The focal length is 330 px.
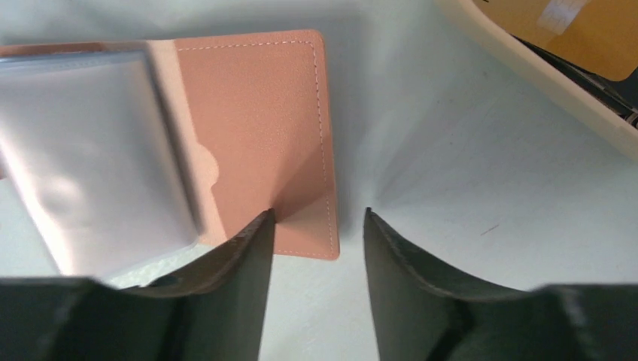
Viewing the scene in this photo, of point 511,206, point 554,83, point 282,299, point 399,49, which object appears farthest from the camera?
point 282,299

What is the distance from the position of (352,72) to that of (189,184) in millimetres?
95

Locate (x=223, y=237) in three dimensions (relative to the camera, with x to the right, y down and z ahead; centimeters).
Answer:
(-5.2, 3.0, 17.1)

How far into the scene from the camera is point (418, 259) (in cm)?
9.1

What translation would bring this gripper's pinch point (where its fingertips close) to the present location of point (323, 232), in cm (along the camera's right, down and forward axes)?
(0.2, 0.8, 1.0)

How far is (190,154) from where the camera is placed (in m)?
0.15

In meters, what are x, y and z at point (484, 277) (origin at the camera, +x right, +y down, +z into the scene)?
(0.084, 0.050, 0.167)

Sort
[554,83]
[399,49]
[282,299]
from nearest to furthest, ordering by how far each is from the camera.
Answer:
[554,83], [399,49], [282,299]

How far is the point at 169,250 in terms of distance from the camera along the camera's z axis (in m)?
0.16

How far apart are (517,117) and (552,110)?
1.3 cm

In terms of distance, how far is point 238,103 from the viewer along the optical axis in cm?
13.5

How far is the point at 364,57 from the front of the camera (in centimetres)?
12.7

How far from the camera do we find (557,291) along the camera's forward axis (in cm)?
3.3

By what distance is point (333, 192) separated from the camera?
0.15m

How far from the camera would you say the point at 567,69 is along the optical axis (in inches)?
3.96

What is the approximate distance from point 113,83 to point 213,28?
45mm

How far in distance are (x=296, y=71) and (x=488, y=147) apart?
3.36 inches

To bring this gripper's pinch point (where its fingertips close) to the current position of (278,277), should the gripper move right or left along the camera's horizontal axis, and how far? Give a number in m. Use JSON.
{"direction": "left", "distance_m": 0.023}

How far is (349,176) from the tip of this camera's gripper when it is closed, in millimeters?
24

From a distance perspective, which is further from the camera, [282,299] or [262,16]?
[282,299]

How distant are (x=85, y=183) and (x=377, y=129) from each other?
12.7cm

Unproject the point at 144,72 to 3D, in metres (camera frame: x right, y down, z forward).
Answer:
(-0.074, -0.045, 0.134)

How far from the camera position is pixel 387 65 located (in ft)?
0.42

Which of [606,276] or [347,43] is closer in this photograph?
[347,43]

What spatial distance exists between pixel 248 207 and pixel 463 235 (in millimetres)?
105

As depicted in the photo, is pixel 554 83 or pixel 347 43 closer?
pixel 554 83

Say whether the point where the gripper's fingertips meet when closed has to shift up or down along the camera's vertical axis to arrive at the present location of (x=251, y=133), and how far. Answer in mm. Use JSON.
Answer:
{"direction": "up", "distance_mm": 37}
